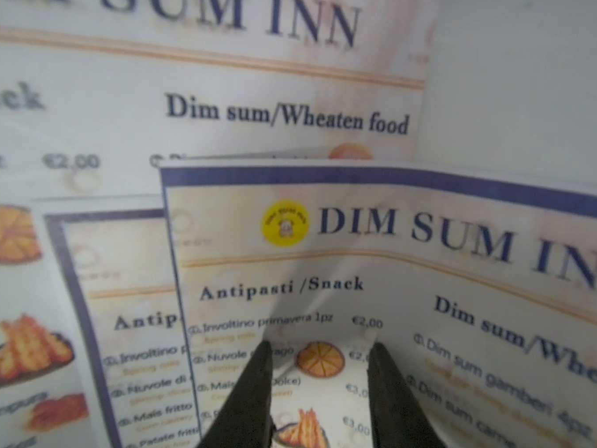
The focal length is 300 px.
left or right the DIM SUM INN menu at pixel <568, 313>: right
